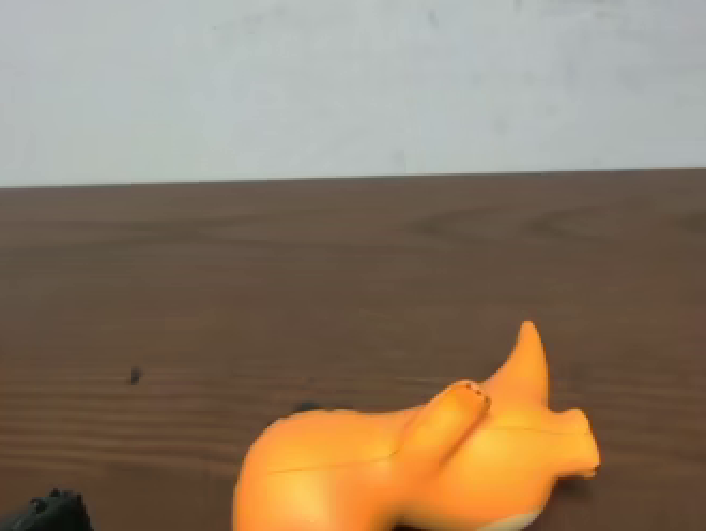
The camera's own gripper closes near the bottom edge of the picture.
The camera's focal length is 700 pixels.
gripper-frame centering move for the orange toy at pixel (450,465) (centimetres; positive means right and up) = [1.5, -9.7]
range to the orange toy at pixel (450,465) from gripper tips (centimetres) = 16.0
